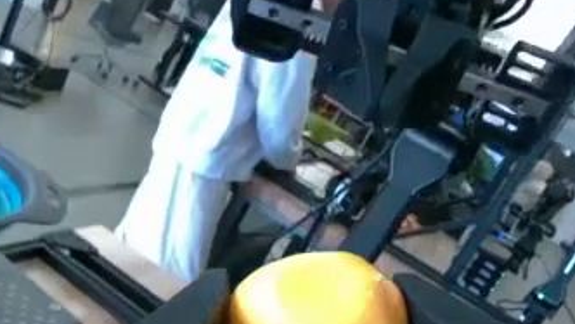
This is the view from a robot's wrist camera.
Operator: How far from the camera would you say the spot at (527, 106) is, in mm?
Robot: Somewhere near 309 millimetres.
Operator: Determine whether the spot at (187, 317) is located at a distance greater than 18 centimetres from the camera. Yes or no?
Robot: No
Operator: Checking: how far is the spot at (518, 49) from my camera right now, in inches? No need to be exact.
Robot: Close to 12 inches.
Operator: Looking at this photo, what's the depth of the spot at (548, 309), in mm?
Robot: The spot at (548, 309) sits about 1598 millimetres away.
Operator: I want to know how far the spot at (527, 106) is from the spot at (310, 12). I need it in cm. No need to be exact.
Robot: roughly 13 centimetres
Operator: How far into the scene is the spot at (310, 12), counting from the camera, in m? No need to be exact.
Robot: Approximately 0.32 metres.
